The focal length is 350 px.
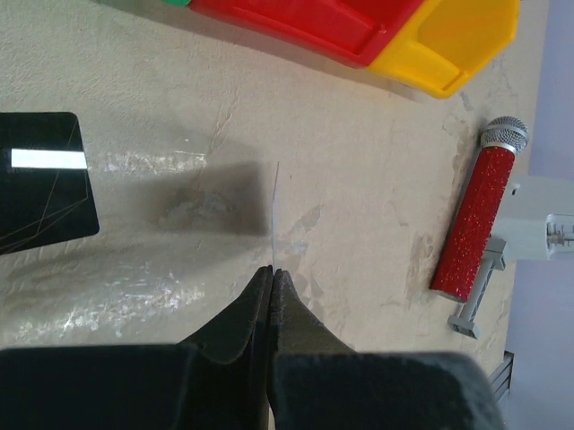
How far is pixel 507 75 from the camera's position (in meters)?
0.474

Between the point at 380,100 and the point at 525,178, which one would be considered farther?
the point at 525,178

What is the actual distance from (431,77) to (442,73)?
0.011m

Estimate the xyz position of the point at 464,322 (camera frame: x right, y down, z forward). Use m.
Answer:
(0.215, 0.131, 0.435)

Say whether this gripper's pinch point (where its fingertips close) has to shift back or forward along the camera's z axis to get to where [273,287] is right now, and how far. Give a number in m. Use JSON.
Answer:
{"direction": "back", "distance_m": 0.030}

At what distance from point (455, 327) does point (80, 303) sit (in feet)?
1.458

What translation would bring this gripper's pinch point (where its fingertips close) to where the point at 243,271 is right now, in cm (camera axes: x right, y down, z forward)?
(-2.2, 0.9, 6.9)

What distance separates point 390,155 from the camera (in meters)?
0.308

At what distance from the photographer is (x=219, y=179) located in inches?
7.74

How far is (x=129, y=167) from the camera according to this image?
0.536ft

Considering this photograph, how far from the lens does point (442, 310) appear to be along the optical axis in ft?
1.414

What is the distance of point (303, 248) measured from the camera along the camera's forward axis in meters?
0.250

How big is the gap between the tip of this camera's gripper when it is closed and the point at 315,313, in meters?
0.132

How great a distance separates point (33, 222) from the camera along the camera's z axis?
141 millimetres

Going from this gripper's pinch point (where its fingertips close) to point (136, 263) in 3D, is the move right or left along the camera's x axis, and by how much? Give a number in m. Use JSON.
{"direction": "left", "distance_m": 0.069}

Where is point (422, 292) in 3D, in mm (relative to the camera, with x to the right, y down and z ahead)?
(144, 83, 387)

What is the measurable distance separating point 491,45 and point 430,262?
8.74 inches

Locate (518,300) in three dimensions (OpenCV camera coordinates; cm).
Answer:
(42.1, 15.4, 64.4)

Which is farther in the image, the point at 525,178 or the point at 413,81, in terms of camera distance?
the point at 525,178

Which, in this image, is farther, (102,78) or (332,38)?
(332,38)

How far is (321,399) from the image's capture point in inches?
1.17

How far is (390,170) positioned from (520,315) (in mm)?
527

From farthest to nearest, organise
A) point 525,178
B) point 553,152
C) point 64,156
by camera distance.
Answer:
1. point 553,152
2. point 525,178
3. point 64,156

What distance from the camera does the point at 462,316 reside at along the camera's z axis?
17.46 inches

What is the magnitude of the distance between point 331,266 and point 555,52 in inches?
23.06

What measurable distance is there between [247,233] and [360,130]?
127 mm

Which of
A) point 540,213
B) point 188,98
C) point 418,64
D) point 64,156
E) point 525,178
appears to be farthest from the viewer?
point 525,178
